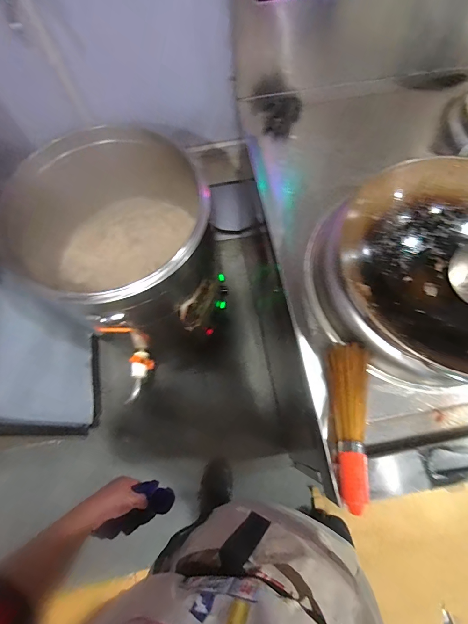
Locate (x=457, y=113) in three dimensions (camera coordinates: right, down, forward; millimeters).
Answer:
(618, -548, 922)

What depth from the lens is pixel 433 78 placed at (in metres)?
1.009

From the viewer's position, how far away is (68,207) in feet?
3.498

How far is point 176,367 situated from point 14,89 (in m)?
1.089

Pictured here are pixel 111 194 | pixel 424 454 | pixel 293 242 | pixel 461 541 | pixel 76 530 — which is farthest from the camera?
pixel 461 541

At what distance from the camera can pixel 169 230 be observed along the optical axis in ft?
4.039

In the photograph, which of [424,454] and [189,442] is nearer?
[424,454]

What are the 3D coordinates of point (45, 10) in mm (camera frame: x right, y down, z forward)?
(-458, -731, 824)

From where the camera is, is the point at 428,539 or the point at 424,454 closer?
the point at 424,454

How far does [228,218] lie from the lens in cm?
148.6

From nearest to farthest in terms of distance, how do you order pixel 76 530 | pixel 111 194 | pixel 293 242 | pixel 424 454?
pixel 76 530 < pixel 424 454 < pixel 293 242 < pixel 111 194

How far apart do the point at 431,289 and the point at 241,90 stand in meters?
0.795

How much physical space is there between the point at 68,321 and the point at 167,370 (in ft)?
1.570

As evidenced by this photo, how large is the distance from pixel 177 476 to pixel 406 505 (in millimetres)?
933

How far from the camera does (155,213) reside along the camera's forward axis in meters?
1.210

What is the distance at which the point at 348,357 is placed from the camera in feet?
2.259

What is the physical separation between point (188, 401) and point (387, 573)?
102.0 centimetres

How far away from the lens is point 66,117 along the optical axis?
1.077 meters

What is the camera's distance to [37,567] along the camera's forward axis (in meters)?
0.492

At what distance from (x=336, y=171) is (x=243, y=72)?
0.416 meters

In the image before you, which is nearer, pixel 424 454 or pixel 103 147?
pixel 424 454

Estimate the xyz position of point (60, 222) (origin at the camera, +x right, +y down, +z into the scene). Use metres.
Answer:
(-0.550, -0.285, 1.074)

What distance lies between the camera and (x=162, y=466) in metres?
1.405
